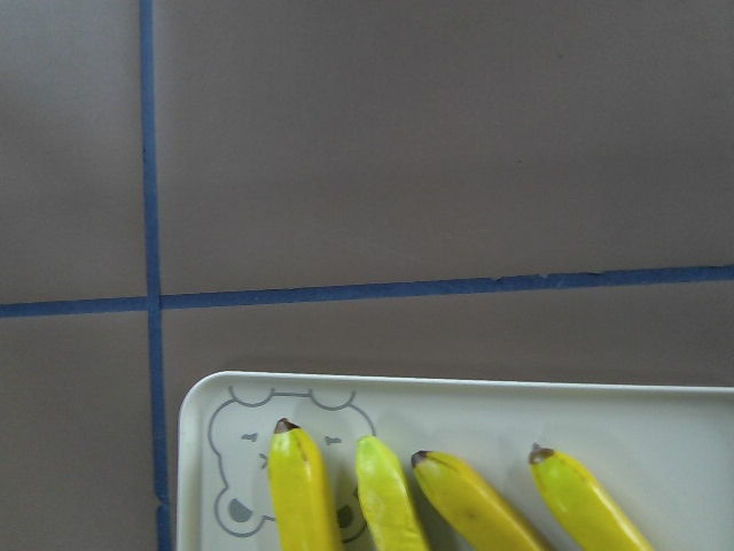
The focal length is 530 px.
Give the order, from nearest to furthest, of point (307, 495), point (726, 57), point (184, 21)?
point (307, 495) < point (726, 57) < point (184, 21)

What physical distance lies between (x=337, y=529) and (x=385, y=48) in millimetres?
321

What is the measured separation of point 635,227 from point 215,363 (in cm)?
29.3

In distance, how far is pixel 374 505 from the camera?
32.0 centimetres

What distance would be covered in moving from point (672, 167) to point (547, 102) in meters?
0.090

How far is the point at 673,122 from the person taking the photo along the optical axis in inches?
13.66

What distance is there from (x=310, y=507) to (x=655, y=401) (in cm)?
22.3

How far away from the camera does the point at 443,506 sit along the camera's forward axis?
0.314 metres

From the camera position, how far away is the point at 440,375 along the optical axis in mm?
351

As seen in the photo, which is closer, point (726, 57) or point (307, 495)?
point (307, 495)

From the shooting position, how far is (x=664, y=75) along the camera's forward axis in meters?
0.350

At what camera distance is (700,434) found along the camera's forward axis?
0.329 metres

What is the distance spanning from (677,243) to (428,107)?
0.185m

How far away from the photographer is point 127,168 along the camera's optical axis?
1.259ft

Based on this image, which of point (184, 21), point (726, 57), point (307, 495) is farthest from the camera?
point (184, 21)

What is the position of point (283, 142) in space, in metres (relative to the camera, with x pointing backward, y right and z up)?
(-0.373, -0.059, 0.095)

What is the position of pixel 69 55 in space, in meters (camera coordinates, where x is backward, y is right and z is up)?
(-0.396, -0.222, 0.166)

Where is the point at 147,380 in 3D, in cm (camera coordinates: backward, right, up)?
(-37.0, -15.3, -7.1)

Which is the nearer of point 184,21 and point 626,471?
point 626,471

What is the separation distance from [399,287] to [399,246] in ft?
0.091

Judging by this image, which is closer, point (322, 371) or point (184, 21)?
point (322, 371)

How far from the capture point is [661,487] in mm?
330

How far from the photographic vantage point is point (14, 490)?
14.71 inches
